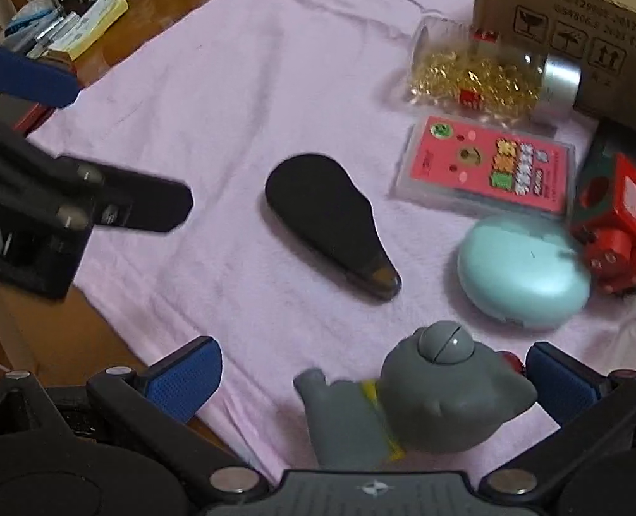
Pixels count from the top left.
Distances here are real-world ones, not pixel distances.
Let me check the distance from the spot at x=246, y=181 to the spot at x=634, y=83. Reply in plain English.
Approximately 219 millimeters.
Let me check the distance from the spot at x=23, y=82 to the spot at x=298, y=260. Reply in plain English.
Approximately 155 millimeters.
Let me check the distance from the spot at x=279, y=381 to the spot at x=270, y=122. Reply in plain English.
Approximately 147 millimeters.
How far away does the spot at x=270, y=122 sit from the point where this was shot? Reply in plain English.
About 261 millimeters from the camera.
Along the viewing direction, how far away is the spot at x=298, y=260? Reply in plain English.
Roughly 214 millimeters from the viewpoint.
